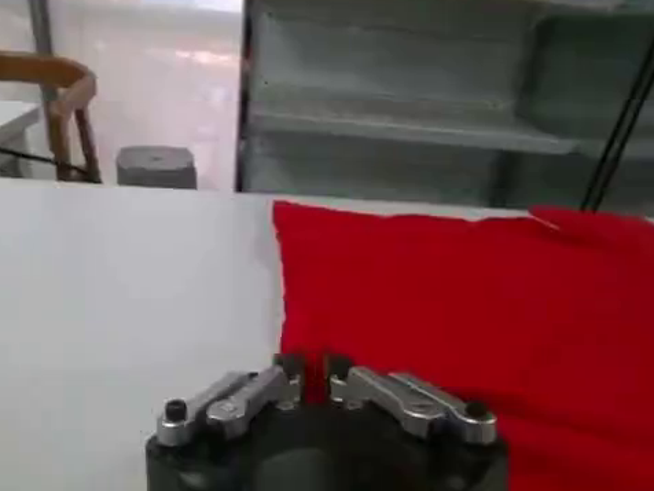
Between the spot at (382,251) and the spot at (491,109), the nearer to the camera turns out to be the spot at (382,251).
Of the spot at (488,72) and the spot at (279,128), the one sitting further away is the spot at (488,72).
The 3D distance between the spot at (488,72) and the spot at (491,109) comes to 0.12 m.
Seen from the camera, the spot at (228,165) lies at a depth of 1.74 m.
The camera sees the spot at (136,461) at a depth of 0.20 m.
